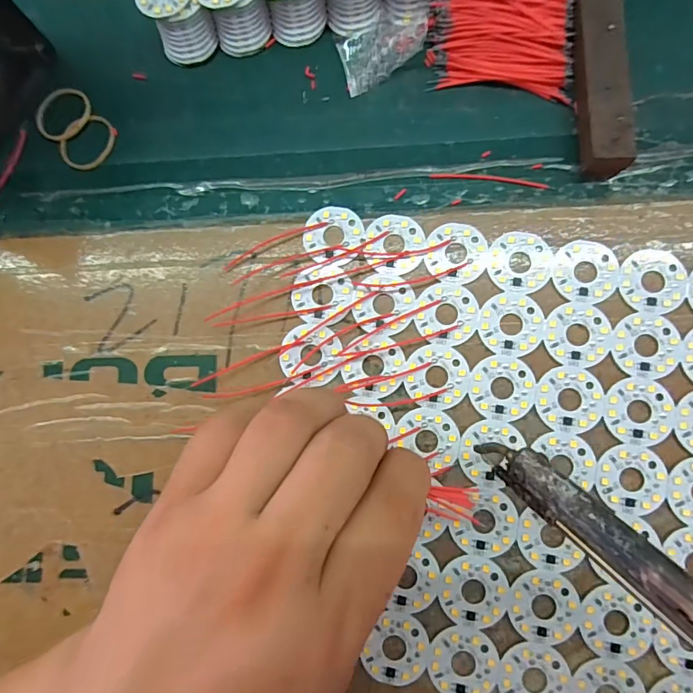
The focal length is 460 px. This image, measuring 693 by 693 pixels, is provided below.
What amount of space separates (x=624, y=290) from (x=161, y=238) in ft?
0.76

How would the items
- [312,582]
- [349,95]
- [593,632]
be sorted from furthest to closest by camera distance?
1. [349,95]
2. [593,632]
3. [312,582]

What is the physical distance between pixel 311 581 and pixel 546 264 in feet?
0.58

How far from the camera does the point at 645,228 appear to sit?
22.0cm

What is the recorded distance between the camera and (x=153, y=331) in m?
0.23

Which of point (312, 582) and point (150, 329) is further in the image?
point (150, 329)

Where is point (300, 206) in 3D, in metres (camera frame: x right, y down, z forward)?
(-0.024, -0.073, 0.239)

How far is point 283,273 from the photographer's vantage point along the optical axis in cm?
23.2

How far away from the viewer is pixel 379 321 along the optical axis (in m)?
0.22

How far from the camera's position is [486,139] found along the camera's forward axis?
23.4 cm

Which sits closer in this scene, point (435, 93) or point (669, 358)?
point (669, 358)

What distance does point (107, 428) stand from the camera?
0.23 m

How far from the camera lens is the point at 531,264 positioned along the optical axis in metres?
0.22

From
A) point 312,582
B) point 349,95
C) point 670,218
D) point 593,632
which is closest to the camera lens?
point 312,582

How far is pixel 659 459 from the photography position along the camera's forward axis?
0.673 feet

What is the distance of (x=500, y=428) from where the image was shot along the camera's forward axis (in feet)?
0.70

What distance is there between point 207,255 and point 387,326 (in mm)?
100

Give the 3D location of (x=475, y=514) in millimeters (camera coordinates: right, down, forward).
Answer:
(59, 76, 208)

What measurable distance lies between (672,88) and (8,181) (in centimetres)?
35.5

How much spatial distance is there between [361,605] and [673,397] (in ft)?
0.57

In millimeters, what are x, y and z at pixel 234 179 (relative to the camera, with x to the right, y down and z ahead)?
(-60, -89, 243)

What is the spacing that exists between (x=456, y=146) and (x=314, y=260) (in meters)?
0.10
